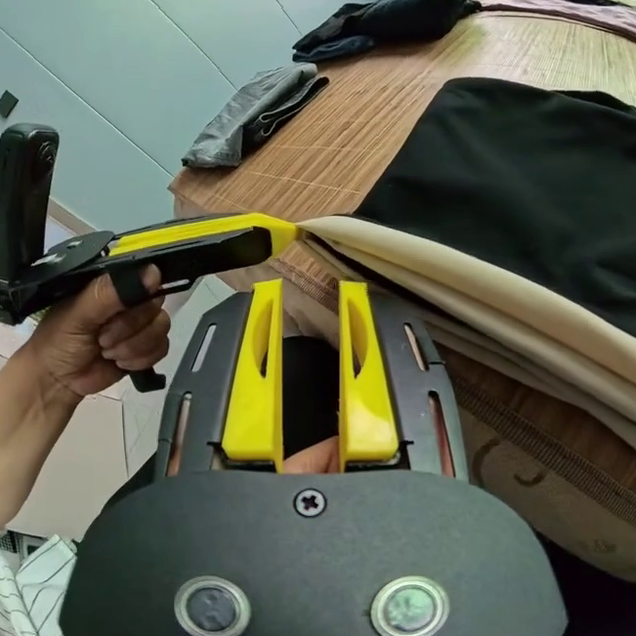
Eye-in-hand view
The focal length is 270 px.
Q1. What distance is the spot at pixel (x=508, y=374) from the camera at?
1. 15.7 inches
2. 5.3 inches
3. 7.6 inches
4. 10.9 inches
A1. 2

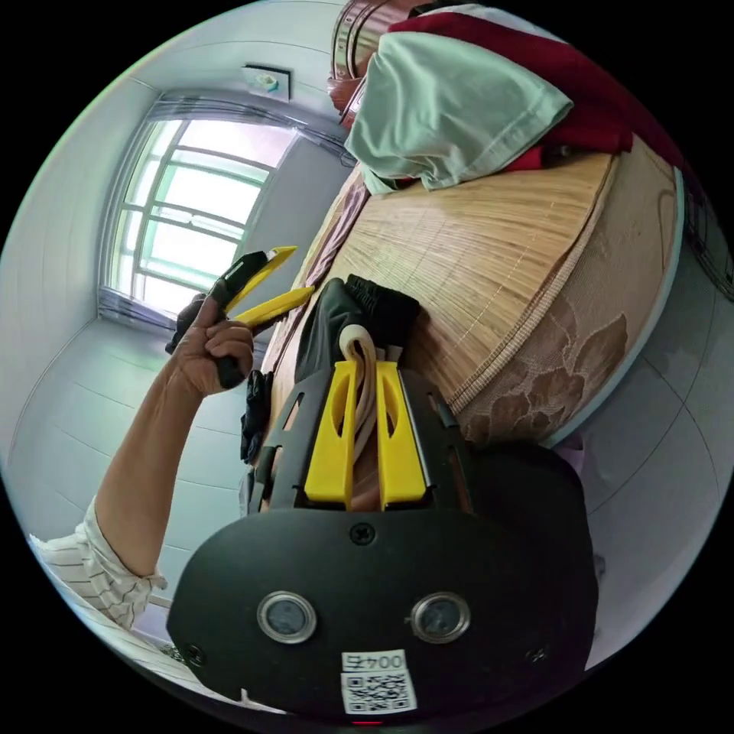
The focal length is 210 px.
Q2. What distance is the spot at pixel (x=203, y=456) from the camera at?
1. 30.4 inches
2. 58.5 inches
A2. 2

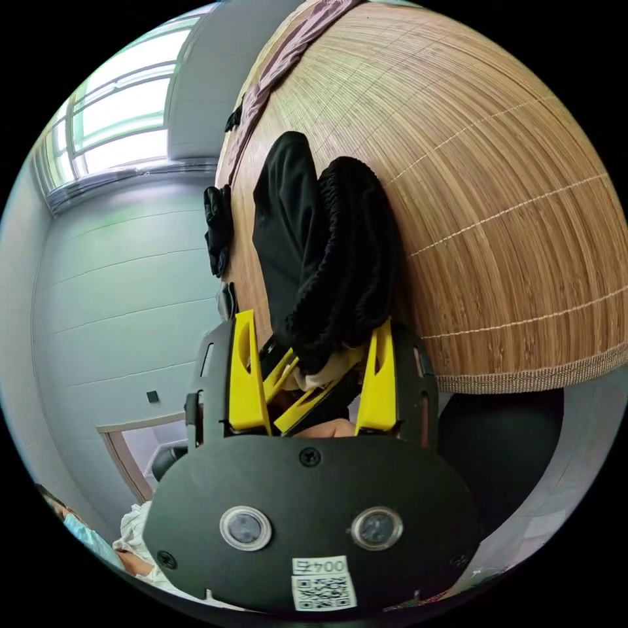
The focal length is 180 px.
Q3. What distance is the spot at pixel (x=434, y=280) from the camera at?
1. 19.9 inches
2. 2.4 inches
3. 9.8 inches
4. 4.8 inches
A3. 4

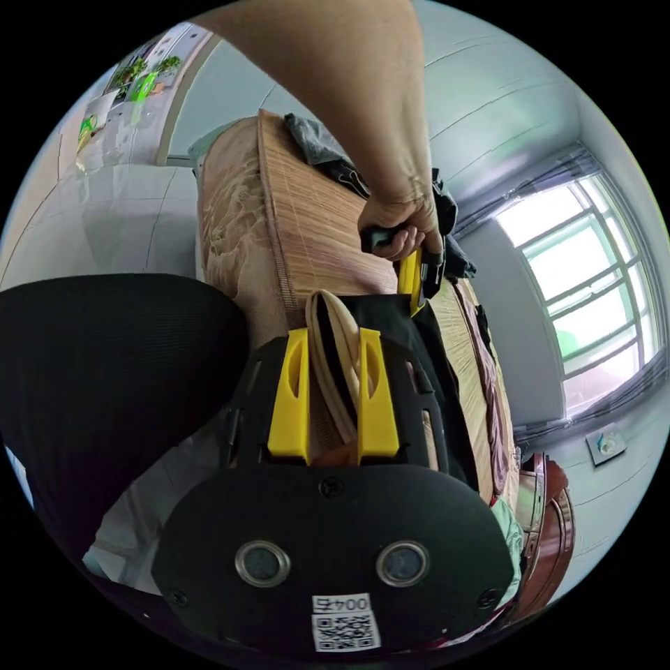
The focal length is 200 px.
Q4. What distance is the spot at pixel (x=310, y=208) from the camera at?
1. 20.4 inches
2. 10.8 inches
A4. 2

